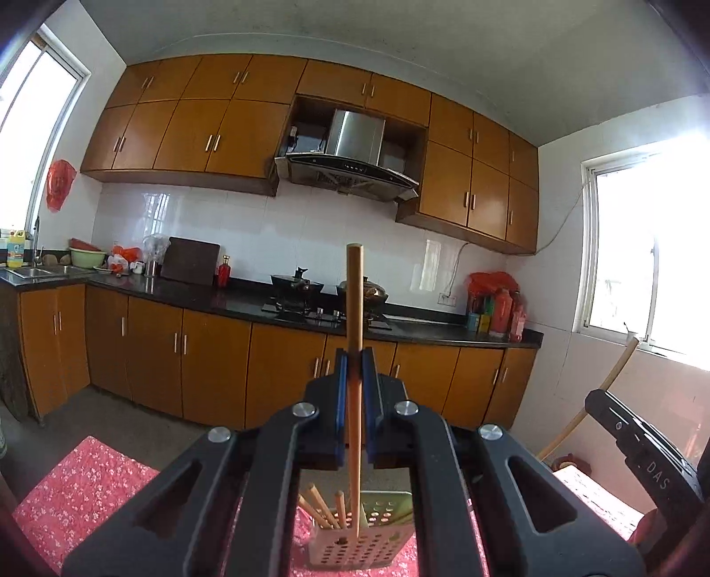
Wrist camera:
1. Distance from camera to point x=550, y=108: does it exceed 3.1 m? Write 1 for yes and 0 for no.
0
2. Looking at this photo, is the upright chopstick at x=355, y=311 or point x=226, y=403 farther from where the picture was taken? Tell me briefly.
Point x=226, y=403.
3. what is distance of point x=215, y=367 to the camera
(Unit: m) No need to be exact. Tell me briefly.
Roughly 1.2 m from the viewpoint.
4. Which is nearer to the camera, would you say: point x=282, y=266 or point x=184, y=323? Tell me briefly.
Point x=184, y=323 sits closer.
5. Of point x=403, y=294 and point x=135, y=292, which is a longer way from the camera? Tell me briefly.
Point x=403, y=294 is the more distant one.
